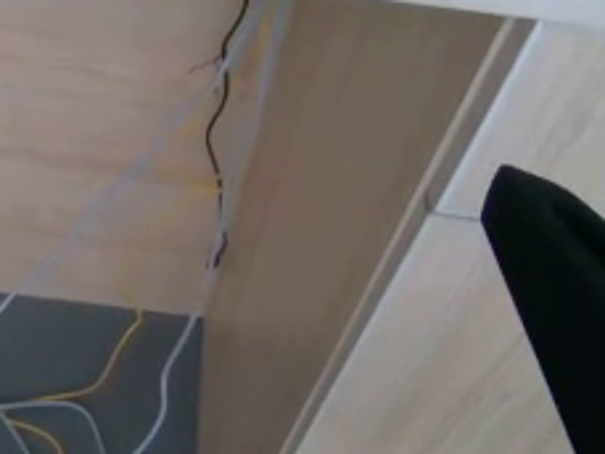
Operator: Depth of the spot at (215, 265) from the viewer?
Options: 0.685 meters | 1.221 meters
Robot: 1.221 meters
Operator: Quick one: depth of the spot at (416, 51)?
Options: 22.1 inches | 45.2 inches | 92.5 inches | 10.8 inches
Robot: 22.1 inches
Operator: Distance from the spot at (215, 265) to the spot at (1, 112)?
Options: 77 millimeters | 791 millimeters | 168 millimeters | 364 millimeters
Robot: 364 millimeters
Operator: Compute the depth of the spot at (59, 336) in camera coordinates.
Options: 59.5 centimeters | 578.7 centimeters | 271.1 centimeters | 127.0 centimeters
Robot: 127.0 centimeters
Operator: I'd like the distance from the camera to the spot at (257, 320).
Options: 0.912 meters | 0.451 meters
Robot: 0.912 meters
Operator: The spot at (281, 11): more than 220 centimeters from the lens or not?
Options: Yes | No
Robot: No
